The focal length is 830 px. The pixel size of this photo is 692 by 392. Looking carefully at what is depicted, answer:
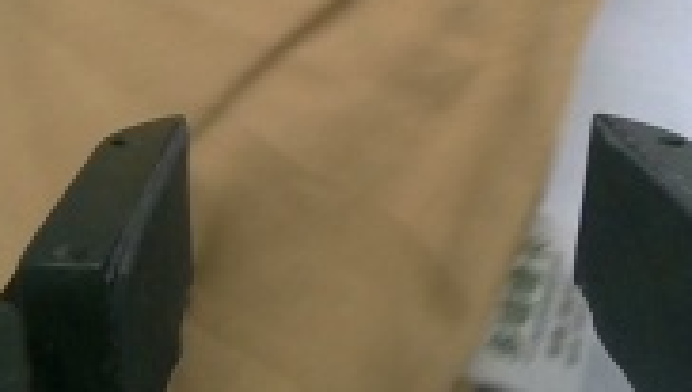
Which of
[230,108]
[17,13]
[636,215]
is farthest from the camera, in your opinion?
[17,13]

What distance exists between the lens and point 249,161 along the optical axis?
0.14 metres

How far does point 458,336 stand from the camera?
0.12 metres

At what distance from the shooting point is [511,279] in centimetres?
11.7

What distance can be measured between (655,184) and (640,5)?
0.247ft

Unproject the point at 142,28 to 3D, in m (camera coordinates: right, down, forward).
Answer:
(-0.040, -0.033, 0.159)

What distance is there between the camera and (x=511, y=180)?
12.5cm

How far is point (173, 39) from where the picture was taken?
0.16 meters

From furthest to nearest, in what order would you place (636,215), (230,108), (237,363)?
(230,108)
(237,363)
(636,215)

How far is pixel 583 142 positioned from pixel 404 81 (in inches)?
1.26

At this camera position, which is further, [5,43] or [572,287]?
[5,43]

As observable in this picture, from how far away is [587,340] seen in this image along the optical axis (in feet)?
0.41

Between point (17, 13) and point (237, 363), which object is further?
point (17, 13)

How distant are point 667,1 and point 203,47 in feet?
0.28

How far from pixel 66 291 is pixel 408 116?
3.16 inches

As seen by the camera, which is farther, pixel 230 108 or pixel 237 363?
pixel 230 108

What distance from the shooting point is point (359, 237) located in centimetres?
12.5

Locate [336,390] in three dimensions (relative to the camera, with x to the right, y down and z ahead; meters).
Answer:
(-0.001, 0.025, 0.110)

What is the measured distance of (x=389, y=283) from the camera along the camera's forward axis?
119 mm

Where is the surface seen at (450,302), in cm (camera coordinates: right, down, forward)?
(1.4, 1.4, 11.6)

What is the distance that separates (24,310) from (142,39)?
99mm

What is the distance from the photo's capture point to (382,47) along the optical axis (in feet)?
0.47
